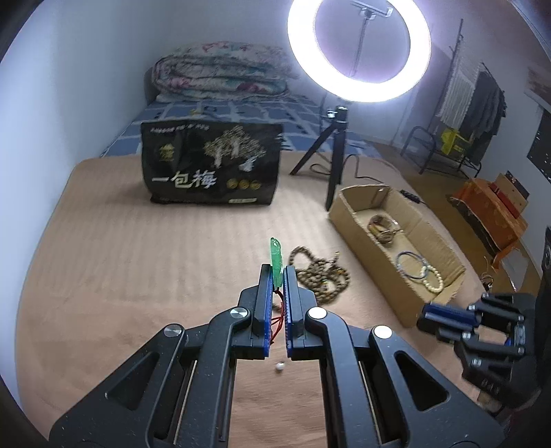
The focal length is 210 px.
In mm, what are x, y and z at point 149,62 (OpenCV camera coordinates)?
(-631, -773, 697)

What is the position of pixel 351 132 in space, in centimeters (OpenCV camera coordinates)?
(35.5, -40.4, 90.5)

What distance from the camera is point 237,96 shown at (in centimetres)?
94.9

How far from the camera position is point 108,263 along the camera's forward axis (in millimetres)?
237

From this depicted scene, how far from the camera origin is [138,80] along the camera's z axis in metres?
0.648

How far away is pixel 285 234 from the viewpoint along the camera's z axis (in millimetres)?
350

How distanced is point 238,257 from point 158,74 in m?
0.972

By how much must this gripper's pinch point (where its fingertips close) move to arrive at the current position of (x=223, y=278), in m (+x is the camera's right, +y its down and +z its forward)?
(-0.070, 0.047, 0.140)

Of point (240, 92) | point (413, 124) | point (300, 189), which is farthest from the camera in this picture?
point (413, 124)

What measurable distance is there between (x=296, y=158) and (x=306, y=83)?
122.3 centimetres

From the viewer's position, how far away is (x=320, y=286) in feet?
0.925

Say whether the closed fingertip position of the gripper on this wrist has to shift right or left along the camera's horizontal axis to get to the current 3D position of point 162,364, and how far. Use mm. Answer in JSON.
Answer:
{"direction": "left", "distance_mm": 36}

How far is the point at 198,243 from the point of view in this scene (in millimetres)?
303

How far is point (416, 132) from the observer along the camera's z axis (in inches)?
67.95

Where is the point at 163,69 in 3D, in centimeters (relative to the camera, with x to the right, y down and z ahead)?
(-52.6, -68.9, 70.2)

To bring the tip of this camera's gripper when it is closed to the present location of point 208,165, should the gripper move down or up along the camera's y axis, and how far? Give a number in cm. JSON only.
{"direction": "up", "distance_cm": 12.0}

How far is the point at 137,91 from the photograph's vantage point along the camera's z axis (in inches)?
26.48

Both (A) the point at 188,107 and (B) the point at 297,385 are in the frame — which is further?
(A) the point at 188,107

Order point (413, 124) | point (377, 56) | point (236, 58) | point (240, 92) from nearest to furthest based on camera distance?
point (377, 56), point (236, 58), point (240, 92), point (413, 124)

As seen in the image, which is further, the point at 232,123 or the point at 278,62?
the point at 278,62

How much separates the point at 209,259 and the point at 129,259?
0.411ft

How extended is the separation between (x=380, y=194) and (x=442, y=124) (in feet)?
7.397

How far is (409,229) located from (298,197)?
0.251 metres

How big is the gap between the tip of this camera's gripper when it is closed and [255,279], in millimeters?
159

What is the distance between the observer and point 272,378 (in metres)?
0.186

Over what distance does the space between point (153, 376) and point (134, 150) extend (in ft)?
2.107

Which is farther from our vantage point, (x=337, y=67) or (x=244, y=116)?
(x=244, y=116)
